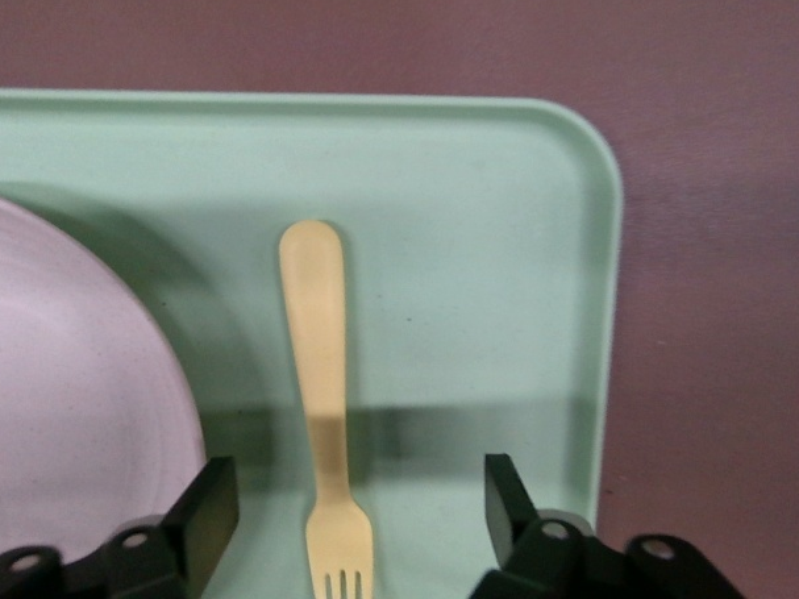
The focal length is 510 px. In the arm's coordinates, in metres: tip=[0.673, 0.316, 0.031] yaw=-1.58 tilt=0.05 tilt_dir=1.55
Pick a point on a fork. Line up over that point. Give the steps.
Fork: pixel (324, 403)
Going straight down, the gripper lands at: (368, 432)
Offset right in the image ≈ -0.016 m
Offset up in the image ≈ 0.013 m
Image right, in the arm's axes = (cos(yaw), sin(yaw)) = (cos(-1.58), sin(-1.58)) = (-0.009, -1.000)
Image up, in the arm's axes = (-sin(yaw), cos(yaw)) = (1.000, -0.009)
Move = offset right × image right + offset up × image up = -0.016 × (-0.009, -1.000) + 0.013 × (1.000, -0.009) = (0.013, 0.016) m
Goal = tip + move = (0.673, 0.316) + (0.013, 0.016) = (0.686, 0.332) m
Length of the move = √(0.013² + 0.016²) = 0.021 m
Lined up before the move (within 0.02 m)? 0.021 ≥ 0.02, so no
